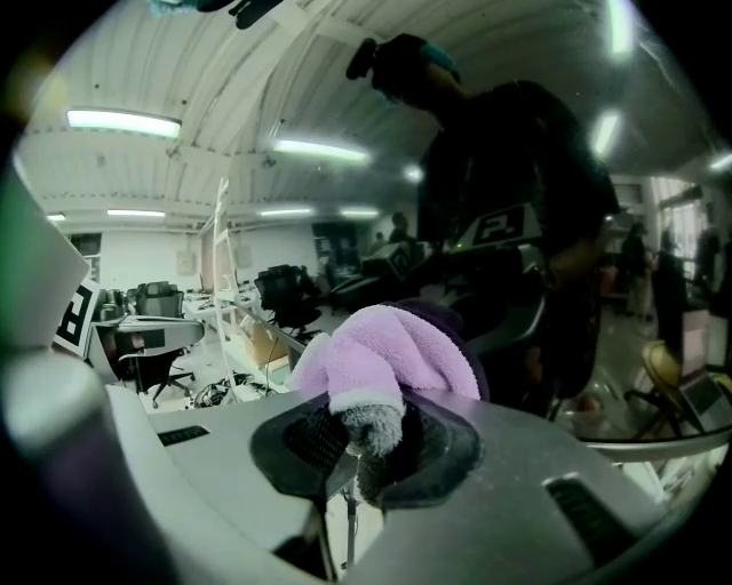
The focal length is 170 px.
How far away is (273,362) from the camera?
0.936 m

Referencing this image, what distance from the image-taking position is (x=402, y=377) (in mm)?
84

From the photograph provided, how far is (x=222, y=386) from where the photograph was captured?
134.0cm

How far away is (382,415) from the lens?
0.066m

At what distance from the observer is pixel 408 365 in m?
0.084

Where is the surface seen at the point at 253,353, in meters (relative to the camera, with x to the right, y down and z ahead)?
(-0.705, 0.359, 0.897)

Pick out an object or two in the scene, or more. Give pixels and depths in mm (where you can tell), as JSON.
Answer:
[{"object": "cloth", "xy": [389, 354], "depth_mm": 85}, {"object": "screen", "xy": [515, 229]}]

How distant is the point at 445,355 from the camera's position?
0.279 ft

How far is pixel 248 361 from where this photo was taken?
97.6 centimetres

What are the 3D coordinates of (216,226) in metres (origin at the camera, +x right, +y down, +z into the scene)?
(-1.313, -0.575, 1.137)

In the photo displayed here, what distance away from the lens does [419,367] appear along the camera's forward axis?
85 mm
